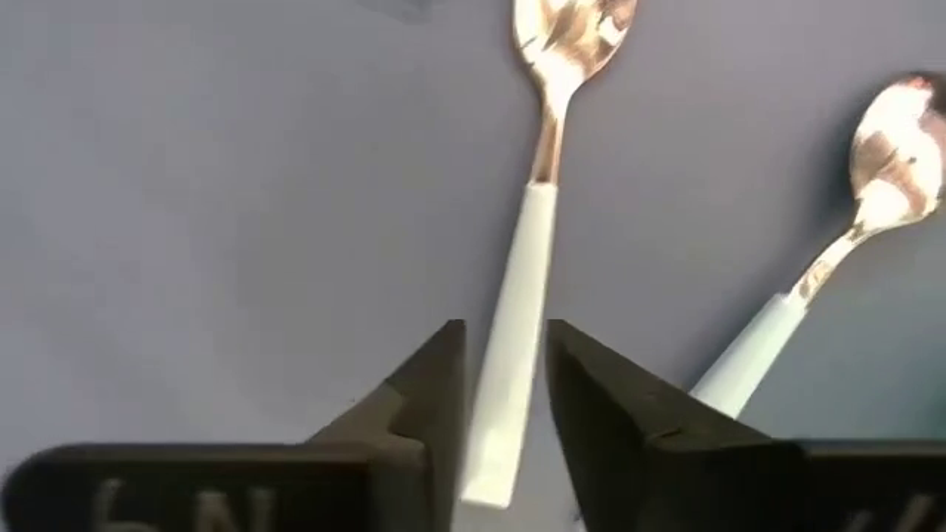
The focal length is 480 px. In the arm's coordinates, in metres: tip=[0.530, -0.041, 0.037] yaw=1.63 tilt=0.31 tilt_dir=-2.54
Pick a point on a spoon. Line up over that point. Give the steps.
Spoon: pixel (521, 274)
Going straight down, the gripper lands at: (522, 323)
Offset right in the picture ≈ -0.001 m
Offset up in the picture ≈ 0.013 m
Picture right, in the arm's axes = (cos(yaw), sin(yaw)) = (cos(1.63), sin(1.63)) = (-0.059, 0.998)
Picture up, in the arm's axes = (-sin(yaw), cos(yaw)) = (-0.998, -0.059)
Move = offset right * picture right + offset up * picture up = -0.001 * (-0.059, 0.998) + 0.013 * (-0.998, -0.059) = (-0.013, -0.002) m
Target = tip + move = (0.530, -0.041) + (-0.013, -0.002) = (0.517, -0.043) m
Length of the move = sqrt((-0.013)^2 + (-0.002)^2) = 0.013 m
Lined up before moving (within 0.02 m)? 0.013 < 0.02, so yes
